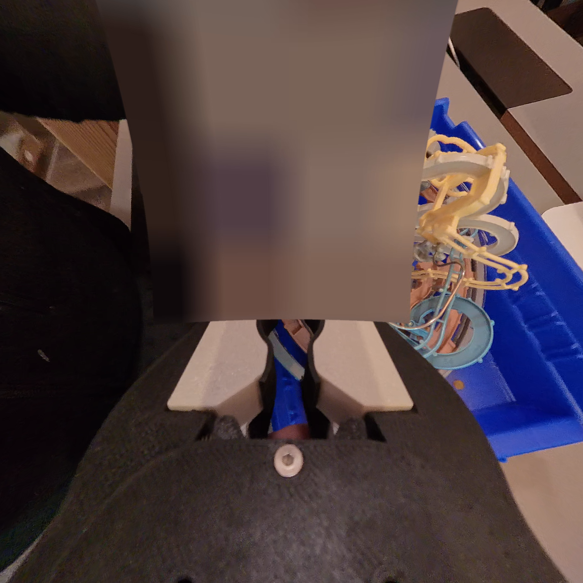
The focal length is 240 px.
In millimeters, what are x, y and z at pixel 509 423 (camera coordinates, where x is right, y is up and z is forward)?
(167, -101, 187)

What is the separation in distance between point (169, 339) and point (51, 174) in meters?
2.536

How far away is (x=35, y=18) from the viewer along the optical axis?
200 mm

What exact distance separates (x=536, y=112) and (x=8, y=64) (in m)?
0.604

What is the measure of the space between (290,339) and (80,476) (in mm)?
111

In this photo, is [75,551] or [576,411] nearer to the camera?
[75,551]

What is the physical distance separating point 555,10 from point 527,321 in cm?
268.2

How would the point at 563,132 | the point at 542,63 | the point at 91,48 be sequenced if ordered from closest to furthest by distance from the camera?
the point at 91,48
the point at 563,132
the point at 542,63

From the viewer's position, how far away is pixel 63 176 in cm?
184.9

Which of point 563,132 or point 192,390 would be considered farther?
point 563,132

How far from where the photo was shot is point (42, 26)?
204 millimetres

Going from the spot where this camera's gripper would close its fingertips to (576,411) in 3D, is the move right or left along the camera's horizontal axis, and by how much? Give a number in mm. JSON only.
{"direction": "right", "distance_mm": 199}

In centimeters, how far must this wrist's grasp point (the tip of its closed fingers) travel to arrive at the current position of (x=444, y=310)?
9.9

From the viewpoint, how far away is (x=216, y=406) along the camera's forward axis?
2.47 inches

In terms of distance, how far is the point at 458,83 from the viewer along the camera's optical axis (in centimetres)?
37.9

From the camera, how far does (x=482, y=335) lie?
0.519 ft

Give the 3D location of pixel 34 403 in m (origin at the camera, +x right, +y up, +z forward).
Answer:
(-0.157, -0.068, 0.149)

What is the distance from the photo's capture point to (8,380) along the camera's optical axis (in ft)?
0.443

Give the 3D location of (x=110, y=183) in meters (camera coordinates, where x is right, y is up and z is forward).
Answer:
(-0.605, 0.359, 0.815)

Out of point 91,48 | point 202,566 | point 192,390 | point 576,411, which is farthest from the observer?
point 91,48

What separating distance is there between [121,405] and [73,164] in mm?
2673

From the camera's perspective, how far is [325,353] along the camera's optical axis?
79 mm

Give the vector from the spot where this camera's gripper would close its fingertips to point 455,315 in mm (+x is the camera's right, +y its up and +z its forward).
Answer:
(111, -31, 14)

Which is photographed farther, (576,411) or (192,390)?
(576,411)

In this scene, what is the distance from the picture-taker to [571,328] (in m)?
0.166

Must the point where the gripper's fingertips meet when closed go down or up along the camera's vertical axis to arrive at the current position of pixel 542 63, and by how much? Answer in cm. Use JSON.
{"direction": "up", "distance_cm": 33.4}

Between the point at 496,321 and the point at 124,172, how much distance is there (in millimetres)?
530
